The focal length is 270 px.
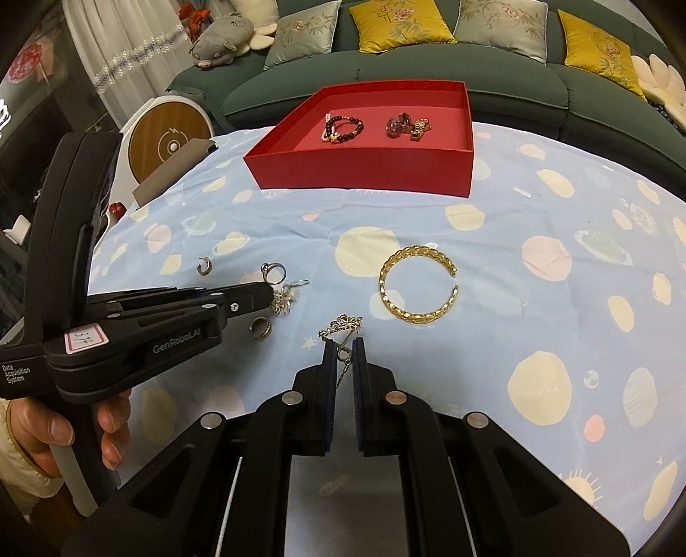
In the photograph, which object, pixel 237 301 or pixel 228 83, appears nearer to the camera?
pixel 237 301

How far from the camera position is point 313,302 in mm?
196

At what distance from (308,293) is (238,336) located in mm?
65

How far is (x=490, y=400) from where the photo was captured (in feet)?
0.414

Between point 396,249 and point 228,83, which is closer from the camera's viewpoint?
point 396,249

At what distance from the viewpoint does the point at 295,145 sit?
34.6 centimetres

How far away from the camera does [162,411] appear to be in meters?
0.168

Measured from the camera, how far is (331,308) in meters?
0.189

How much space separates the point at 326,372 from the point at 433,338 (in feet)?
0.298

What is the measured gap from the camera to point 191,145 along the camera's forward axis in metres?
0.487

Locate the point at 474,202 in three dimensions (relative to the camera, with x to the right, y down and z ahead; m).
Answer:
(0.118, -0.068, 0.211)

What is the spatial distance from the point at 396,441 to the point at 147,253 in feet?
1.290

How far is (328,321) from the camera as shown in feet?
0.603

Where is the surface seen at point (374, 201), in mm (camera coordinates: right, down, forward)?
(30, -72, 239)

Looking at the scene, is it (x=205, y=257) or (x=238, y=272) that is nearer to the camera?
(x=238, y=272)

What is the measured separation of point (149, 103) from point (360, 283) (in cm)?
125.1

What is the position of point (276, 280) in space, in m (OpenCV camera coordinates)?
(-0.055, 0.002, 0.217)

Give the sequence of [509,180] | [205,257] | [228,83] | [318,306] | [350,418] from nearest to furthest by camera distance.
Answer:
[350,418] → [318,306] → [509,180] → [205,257] → [228,83]

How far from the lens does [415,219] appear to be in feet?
0.706

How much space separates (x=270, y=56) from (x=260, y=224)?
4.498 feet

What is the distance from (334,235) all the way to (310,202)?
5.9 centimetres

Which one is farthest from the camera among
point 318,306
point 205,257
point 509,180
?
point 205,257

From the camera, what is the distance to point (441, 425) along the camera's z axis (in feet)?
0.221
